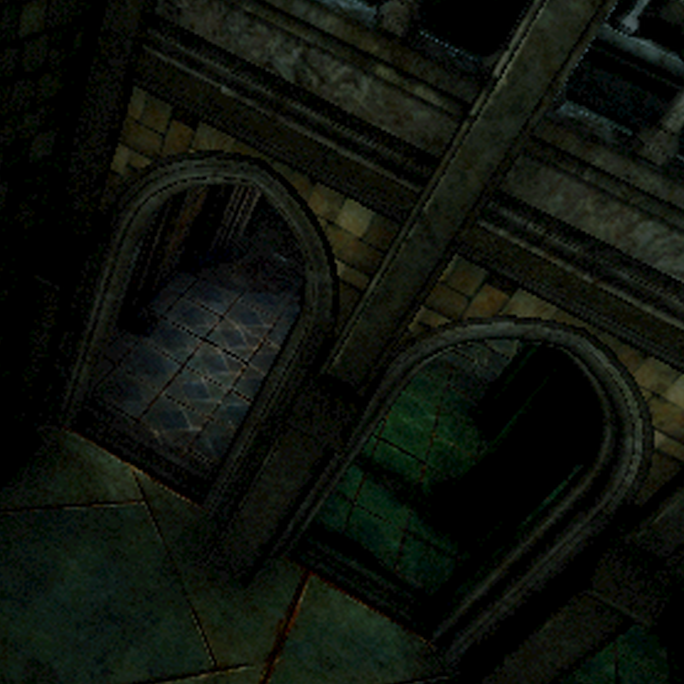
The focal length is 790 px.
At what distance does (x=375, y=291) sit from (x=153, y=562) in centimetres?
418

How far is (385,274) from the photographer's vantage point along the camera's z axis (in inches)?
282

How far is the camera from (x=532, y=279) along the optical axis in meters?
6.92

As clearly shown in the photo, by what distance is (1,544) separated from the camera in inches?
317

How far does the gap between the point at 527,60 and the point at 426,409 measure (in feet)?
27.8

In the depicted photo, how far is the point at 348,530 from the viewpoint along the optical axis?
10.9m

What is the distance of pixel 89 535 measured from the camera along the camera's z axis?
869 centimetres

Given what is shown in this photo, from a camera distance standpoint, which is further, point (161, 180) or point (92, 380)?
point (92, 380)

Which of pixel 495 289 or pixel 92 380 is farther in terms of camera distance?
pixel 92 380

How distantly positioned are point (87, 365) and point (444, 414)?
6824mm

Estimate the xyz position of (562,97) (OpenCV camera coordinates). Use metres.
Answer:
(1.63, -1.90, 6.59)

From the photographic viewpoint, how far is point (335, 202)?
723 cm

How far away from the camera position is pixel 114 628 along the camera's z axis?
7986 mm

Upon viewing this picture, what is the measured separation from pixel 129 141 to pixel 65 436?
4127 mm

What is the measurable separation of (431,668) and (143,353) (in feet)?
19.4

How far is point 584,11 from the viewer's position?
5.87 meters

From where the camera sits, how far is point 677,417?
7.48 meters

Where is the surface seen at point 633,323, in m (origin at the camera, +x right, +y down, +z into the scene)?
(2.27, -0.14, 6.90)

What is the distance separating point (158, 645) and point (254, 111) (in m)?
5.50

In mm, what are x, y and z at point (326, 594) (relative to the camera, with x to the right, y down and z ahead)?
(-270, 3087, 9679)
